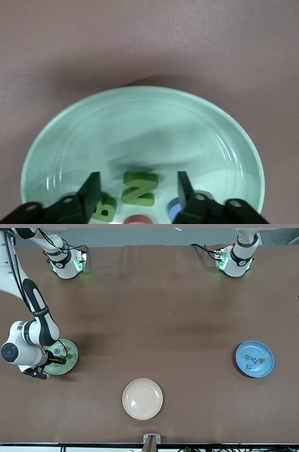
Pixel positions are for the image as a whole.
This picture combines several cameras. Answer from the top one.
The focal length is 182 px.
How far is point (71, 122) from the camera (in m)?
0.141
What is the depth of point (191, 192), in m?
0.119
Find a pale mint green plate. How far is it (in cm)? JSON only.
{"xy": [140, 121], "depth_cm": 15.1}
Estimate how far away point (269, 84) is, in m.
0.146
